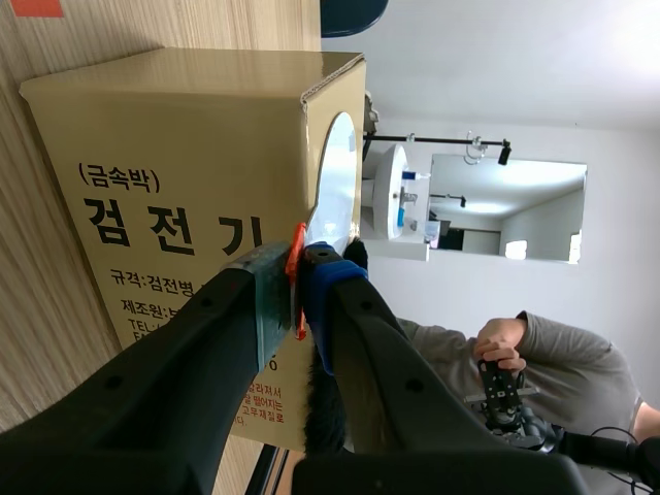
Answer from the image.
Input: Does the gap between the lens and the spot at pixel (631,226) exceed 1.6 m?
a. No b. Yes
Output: b
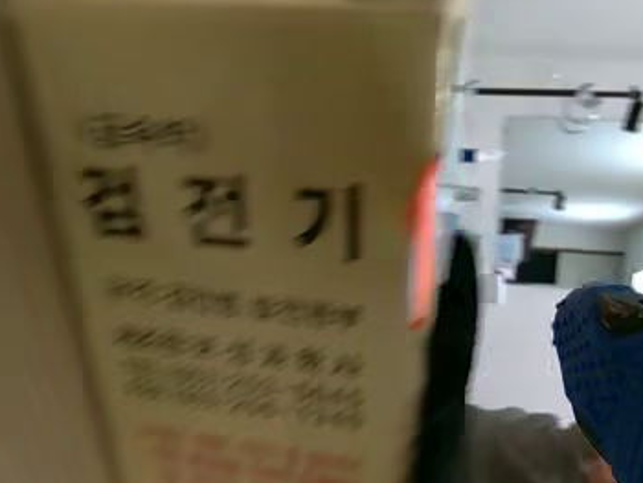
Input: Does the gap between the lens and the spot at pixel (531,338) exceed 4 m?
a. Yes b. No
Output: b
